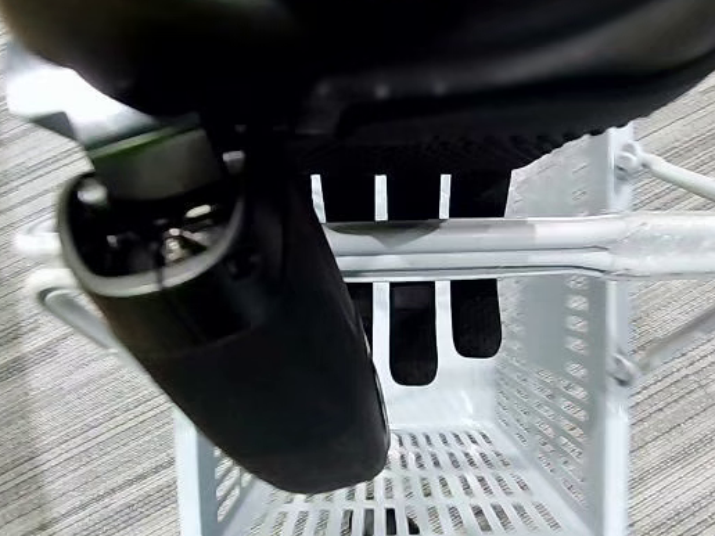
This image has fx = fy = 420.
the surface at x=610, y=384 camera range - 23.9 cm
distance between the surface at x=610, y=384 and the surface at x=431, y=482 - 15.8 cm
the surface at x=431, y=482 z-depth - 31.8 cm
the surface at x=653, y=518 range from camera - 50.0 cm
more distant of the surface at x=155, y=484 / the surface at x=191, y=327 - The surface at x=155, y=484
